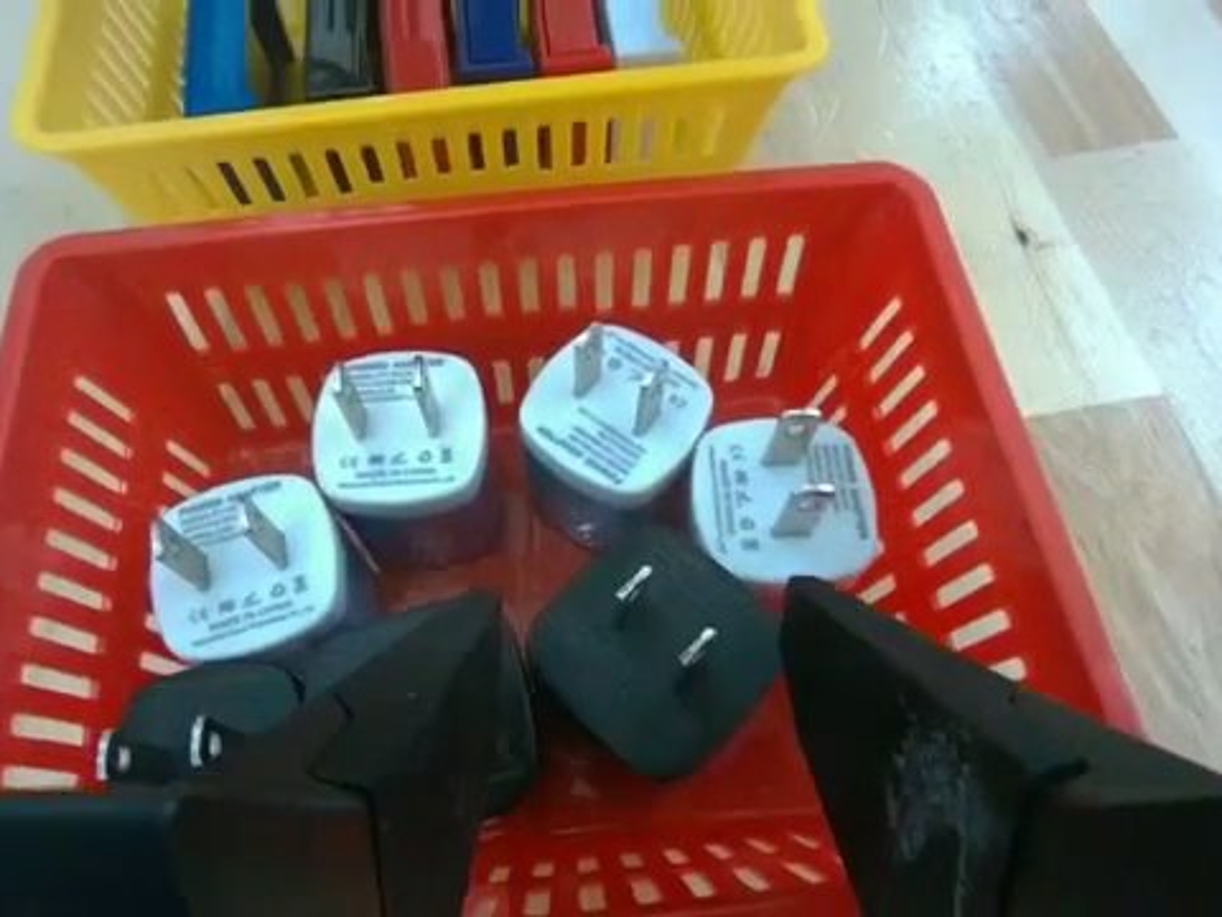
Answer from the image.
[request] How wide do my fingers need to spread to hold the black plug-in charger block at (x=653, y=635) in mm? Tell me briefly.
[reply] 32 millimetres wide.
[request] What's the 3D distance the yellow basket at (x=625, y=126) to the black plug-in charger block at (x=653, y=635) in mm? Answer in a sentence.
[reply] The distance is about 99 millimetres.
